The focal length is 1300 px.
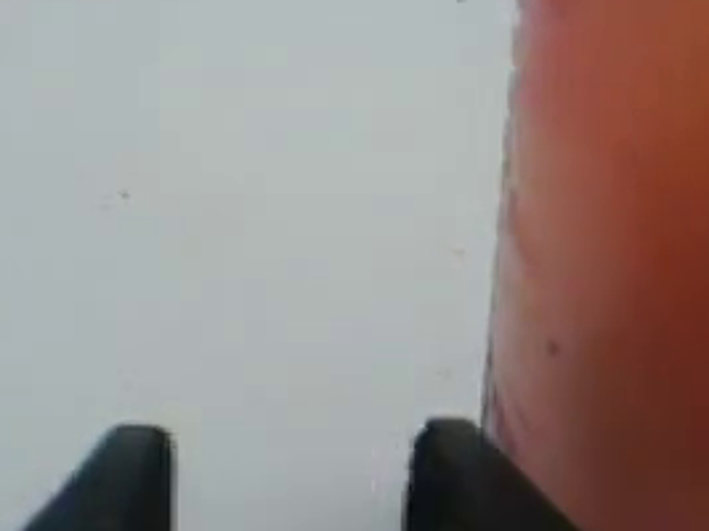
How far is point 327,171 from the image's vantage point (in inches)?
10.03

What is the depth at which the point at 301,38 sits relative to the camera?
286 mm

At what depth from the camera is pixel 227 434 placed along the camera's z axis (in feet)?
0.69

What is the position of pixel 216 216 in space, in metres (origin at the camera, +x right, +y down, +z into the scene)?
(-0.026, -0.009, 0.245)

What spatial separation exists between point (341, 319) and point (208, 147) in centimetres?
5.4

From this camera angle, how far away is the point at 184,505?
199mm

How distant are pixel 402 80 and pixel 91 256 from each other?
7.9 centimetres

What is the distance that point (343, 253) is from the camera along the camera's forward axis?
0.24 metres

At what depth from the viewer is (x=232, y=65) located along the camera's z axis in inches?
10.99

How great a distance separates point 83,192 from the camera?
25.0cm

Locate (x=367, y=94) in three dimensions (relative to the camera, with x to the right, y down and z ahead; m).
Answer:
(0.003, -0.036, 0.272)

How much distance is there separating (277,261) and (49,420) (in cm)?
5.1

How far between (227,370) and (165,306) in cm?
1.9

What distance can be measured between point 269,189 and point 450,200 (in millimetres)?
35

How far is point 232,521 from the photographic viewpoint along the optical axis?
19.7 centimetres

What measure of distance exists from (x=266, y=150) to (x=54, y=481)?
0.281 ft

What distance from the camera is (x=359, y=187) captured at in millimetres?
252

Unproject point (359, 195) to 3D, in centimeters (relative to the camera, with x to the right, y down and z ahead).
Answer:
(0.1, -1.4, 25.0)
